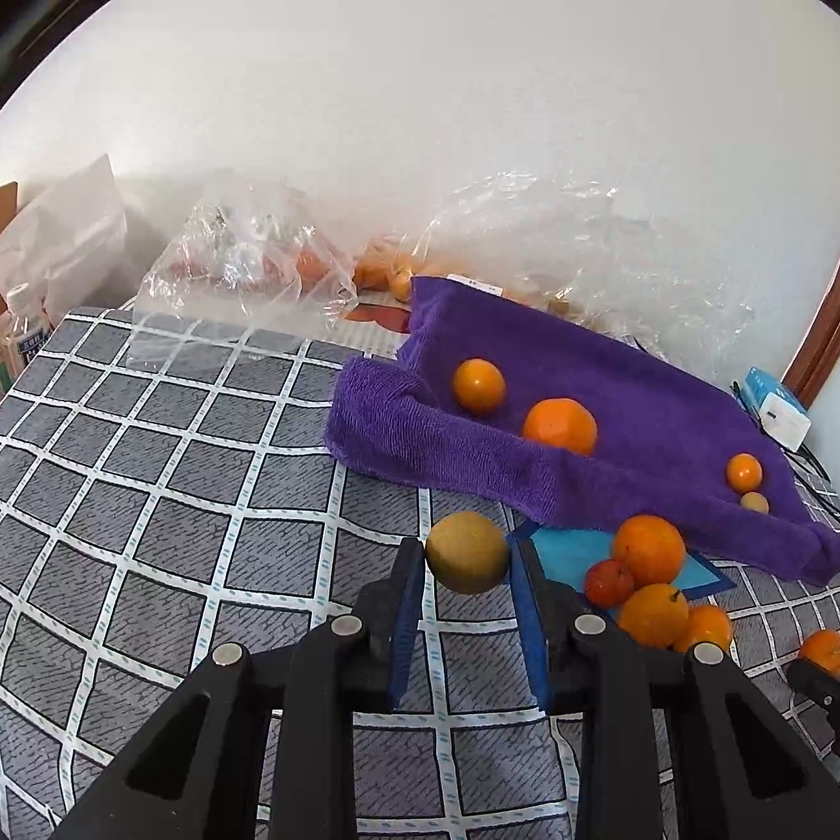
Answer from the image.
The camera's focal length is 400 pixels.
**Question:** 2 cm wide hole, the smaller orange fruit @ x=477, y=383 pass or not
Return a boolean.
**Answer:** false

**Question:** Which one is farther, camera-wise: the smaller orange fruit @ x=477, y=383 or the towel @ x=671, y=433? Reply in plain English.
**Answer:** Probably the towel.

